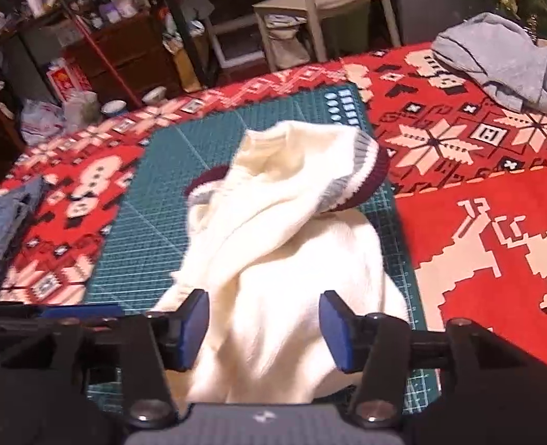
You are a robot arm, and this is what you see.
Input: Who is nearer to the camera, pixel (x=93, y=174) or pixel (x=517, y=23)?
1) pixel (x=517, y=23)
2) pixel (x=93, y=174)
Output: 2
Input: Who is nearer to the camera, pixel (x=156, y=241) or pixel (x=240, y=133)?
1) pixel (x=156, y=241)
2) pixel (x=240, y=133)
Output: 1
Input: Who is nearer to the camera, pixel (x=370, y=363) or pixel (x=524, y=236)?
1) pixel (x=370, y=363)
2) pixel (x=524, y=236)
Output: 1
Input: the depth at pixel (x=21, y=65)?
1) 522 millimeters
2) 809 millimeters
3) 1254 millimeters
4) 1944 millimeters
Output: 4
